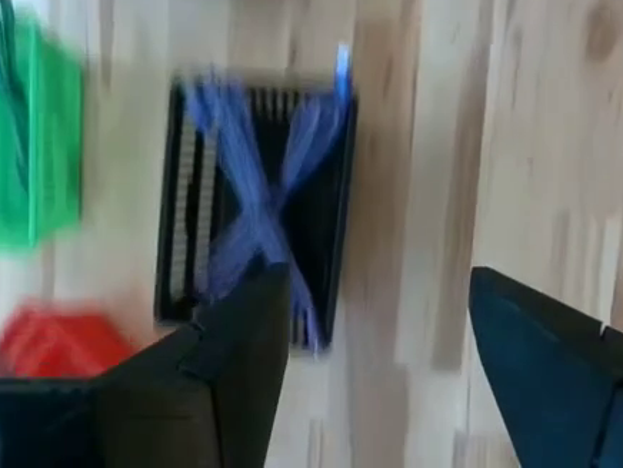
**Question:** Pulling the black basket at (200,209) to centre it in the picture: is the trailing edge its right or left side?
**Answer:** Left.

**Question:** If the black basket at (200,209) gets towed away from the middle of the image, which side goes first, left or right?
**Answer:** Left.

